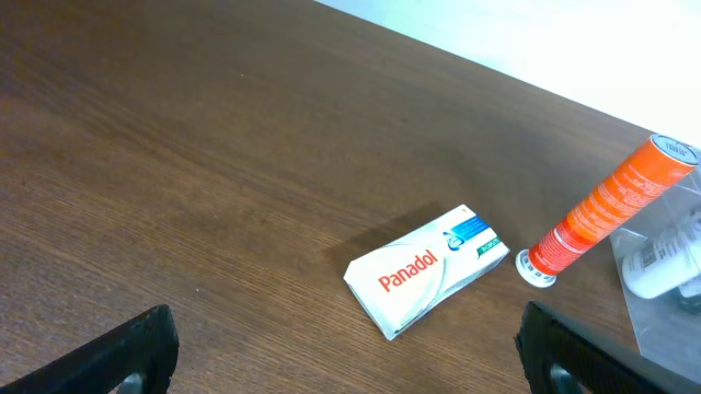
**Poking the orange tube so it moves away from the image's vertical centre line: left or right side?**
Left.

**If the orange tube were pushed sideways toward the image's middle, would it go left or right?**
Left.

